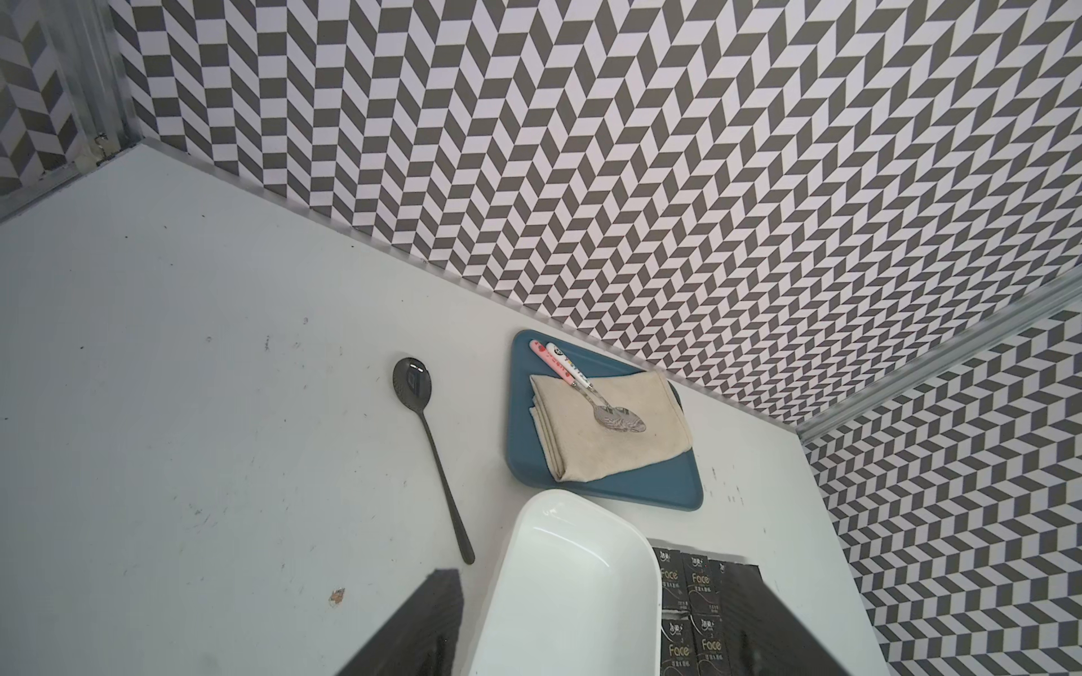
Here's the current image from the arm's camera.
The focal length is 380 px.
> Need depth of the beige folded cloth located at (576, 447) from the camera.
The beige folded cloth located at (576, 447) has a depth from the camera of 47.3 cm.
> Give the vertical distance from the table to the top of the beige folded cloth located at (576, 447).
Measured up from the table, the highest point of the beige folded cloth located at (576, 447) is at 3.1 cm.
